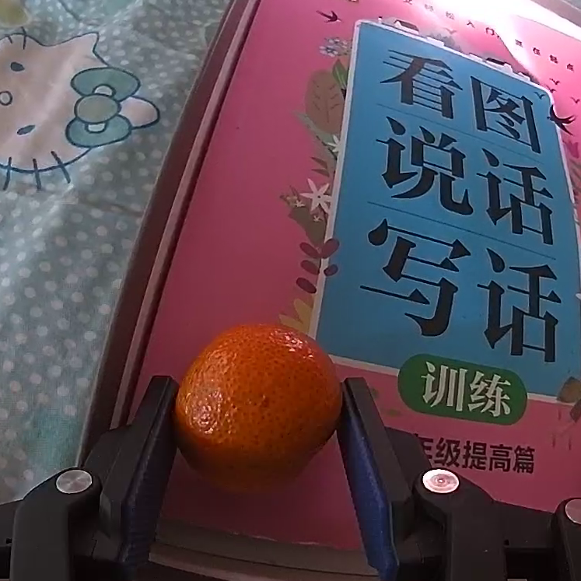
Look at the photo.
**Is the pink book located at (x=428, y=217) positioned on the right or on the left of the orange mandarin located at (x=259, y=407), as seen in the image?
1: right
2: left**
1

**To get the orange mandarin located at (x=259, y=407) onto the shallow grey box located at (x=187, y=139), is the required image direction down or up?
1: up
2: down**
1

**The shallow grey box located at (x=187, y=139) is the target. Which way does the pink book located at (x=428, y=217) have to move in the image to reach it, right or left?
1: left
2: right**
1

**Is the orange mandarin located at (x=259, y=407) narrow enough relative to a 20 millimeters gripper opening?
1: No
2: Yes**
1

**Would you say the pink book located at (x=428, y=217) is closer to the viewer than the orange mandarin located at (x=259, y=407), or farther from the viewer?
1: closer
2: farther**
2

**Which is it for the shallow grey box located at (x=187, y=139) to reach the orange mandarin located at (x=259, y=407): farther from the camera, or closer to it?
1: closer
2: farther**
1

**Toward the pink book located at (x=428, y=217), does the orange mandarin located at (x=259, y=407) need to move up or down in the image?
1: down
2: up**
2

